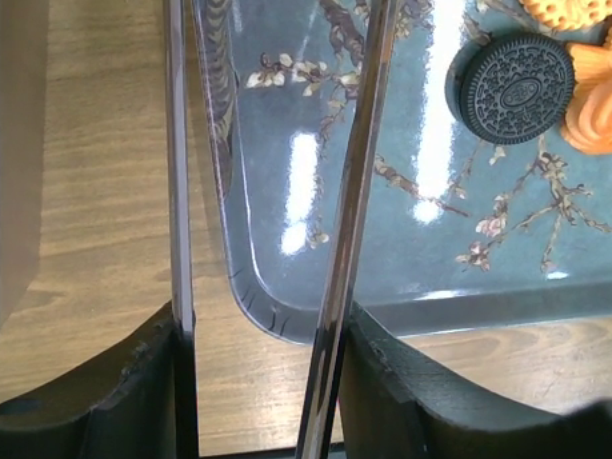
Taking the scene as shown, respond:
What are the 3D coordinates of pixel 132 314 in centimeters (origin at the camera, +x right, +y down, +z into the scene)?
(-9.2, 4.5, 26.8)

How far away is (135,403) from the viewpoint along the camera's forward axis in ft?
0.28

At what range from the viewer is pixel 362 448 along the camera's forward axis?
104 millimetres

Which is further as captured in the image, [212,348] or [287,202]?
[212,348]

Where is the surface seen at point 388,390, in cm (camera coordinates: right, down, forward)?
(1.3, 2.6, 8.3)

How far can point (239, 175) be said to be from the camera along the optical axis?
0.779ft

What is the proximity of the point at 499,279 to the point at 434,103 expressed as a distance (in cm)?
10.6

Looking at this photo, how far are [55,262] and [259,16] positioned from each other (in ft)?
0.50

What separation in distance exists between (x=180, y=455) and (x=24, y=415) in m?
0.06

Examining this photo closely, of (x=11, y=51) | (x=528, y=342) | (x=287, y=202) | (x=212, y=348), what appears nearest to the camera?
(x=11, y=51)

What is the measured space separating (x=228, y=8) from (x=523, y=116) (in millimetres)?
130

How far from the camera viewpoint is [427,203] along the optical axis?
25.6 centimetres

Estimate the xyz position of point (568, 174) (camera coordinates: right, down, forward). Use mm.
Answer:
(125, -26, 258)

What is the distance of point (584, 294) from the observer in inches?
11.33

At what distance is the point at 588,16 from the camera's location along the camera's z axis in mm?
215

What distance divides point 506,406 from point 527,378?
0.918ft

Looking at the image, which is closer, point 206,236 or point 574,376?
point 206,236

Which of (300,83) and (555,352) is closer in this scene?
(300,83)

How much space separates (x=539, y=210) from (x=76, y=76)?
0.22 m

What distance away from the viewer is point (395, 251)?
0.27 m

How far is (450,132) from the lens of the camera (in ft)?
0.79

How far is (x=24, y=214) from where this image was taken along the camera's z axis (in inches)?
8.38

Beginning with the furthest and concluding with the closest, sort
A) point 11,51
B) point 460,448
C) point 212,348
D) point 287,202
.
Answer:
point 212,348, point 287,202, point 11,51, point 460,448
